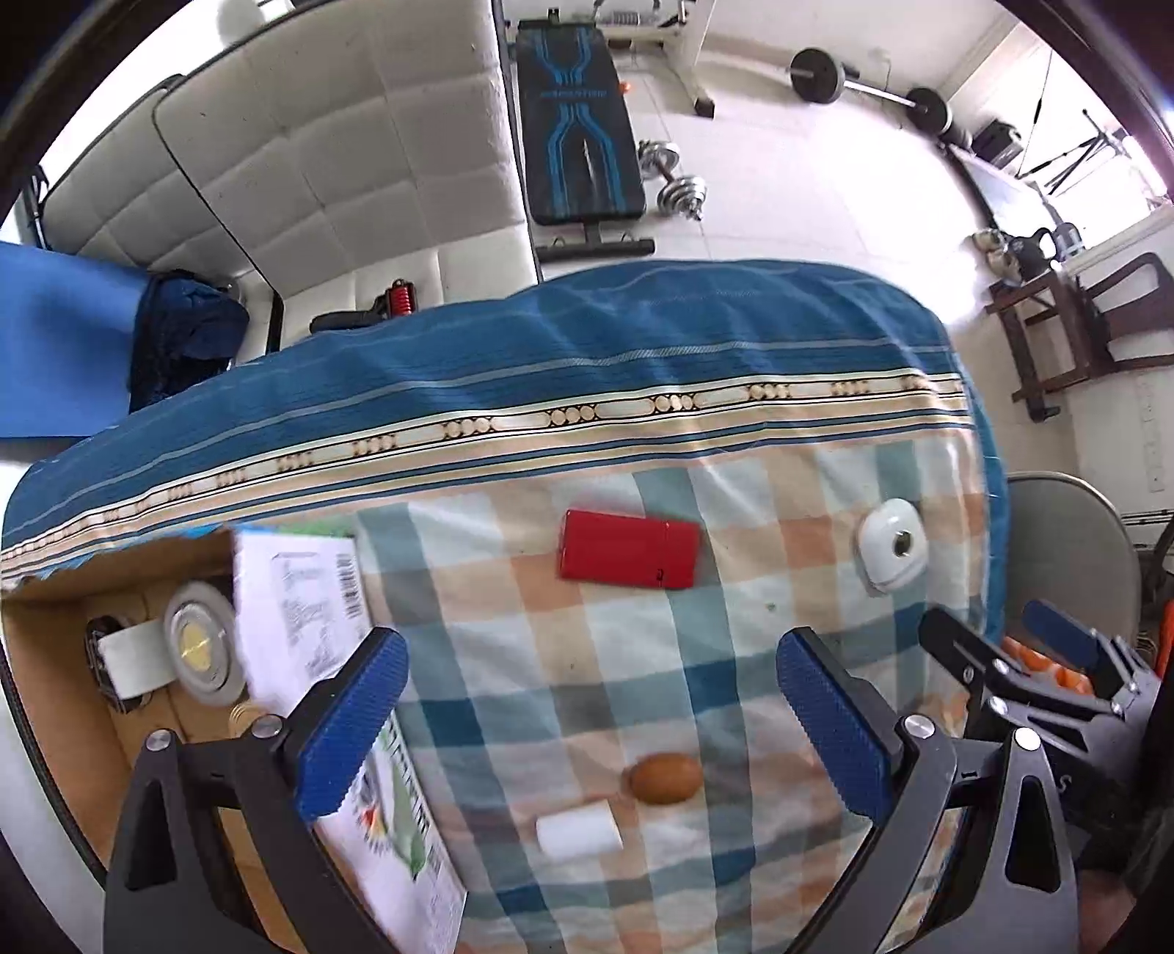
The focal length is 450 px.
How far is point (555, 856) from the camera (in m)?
0.195
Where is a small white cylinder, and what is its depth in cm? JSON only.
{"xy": [578, 835], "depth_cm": 19.5}
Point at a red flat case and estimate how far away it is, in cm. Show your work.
Location: (628, 549)
Endpoints: (559, 544), (700, 557)
Apparent span = √((700 − 559)² + (557 − 544)²) = 142 px
Real span ≈ 7.1 cm
Distance = focal length × real span / apparent span = 450 × 7.1 / 142 = 22.5 cm
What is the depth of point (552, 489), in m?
0.220
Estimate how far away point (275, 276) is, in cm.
47.3
